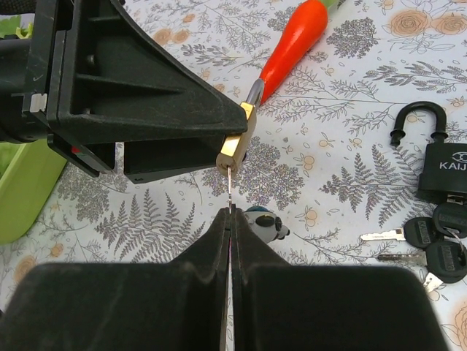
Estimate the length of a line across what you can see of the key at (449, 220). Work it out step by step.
Real size ≈ 2.7 cm
Endpoints: (449, 202), (449, 236)
Size in pixels = 236 − 202 = 34 px
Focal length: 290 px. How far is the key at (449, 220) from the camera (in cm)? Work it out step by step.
Depth = focal length × real size ÷ size in pixels = 290 × 2.7 ÷ 34 = 23.0 cm
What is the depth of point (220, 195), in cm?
32.7
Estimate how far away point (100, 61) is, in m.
0.14
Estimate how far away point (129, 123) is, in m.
0.13
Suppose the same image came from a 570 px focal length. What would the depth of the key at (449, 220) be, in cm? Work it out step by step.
Depth = focal length × real size ÷ size in pixels = 570 × 2.7 ÷ 34 = 45.3 cm
